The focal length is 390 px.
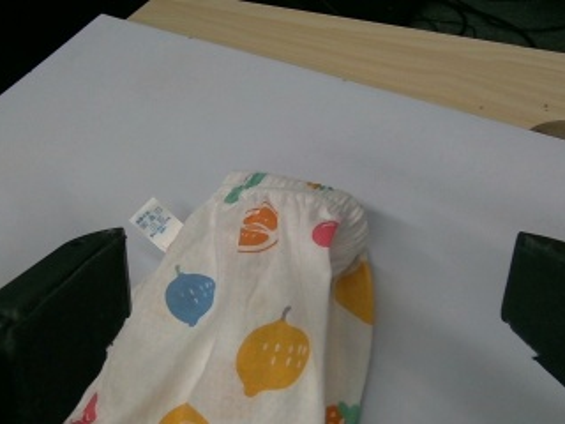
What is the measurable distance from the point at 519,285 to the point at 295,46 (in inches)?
13.87

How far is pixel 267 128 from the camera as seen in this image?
0.291 m

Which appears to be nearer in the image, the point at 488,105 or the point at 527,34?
the point at 488,105

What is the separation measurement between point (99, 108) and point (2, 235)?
150mm

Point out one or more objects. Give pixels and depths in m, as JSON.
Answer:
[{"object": "small label", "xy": [158, 219], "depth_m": 0.239}, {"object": "waistband", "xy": [301, 200], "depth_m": 0.179}]

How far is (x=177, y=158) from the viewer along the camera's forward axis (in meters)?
0.301

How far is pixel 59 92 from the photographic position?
428mm

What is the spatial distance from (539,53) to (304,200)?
234 millimetres

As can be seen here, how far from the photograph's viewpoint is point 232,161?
282 mm

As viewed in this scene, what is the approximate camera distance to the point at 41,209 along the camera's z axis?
1.037 ft

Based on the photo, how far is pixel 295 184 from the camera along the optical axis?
0.639 ft

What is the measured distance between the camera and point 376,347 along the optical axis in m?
0.180

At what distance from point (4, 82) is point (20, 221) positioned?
0.319m

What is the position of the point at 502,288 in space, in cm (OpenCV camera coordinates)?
(10.2, 3.6, 17.9)

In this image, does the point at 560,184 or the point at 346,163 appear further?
the point at 346,163

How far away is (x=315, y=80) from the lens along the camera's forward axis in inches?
12.07

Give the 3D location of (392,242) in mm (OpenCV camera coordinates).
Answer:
(59, 17, 208)

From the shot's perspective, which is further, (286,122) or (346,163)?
(286,122)
